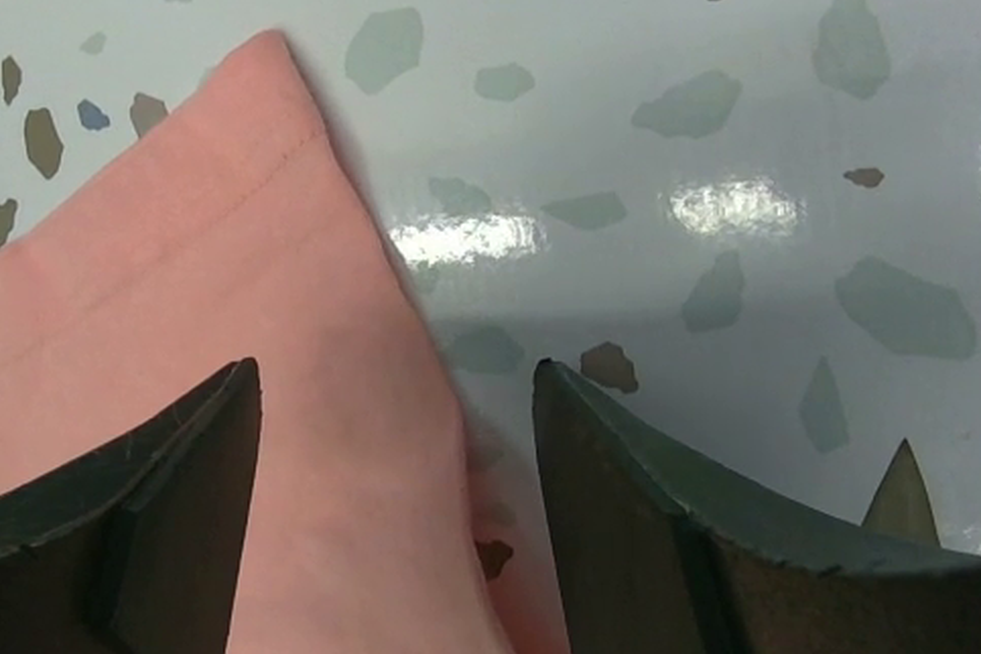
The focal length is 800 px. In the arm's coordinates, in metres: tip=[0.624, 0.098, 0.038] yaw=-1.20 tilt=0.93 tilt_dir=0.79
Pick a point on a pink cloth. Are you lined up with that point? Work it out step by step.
Pink cloth: pixel (226, 242)
Where the gripper would land if it went straight down: (433, 368)
Gap right in the picture ≈ -0.050 m
Gap up in the picture ≈ 0.026 m
Picture right, in the arm's axes = (cos(yaw), sin(yaw)) = (cos(-1.20), sin(-1.20)) = (0.362, -0.932)
Picture up, in the arm's axes = (-sin(yaw), cos(yaw)) = (0.932, 0.362)
Move = gap right × picture right + gap up × picture up = -0.050 × (0.362, -0.932) + 0.026 × (0.932, 0.362) = (0.006, 0.056) m
Goal = tip + move = (0.624, 0.098) + (0.006, 0.056) = (0.630, 0.154) m
Length of the move = √(0.006² + 0.056²) = 0.056 m
Lined up (within 0.02 m)? 0.056 ≥ 0.02, so no
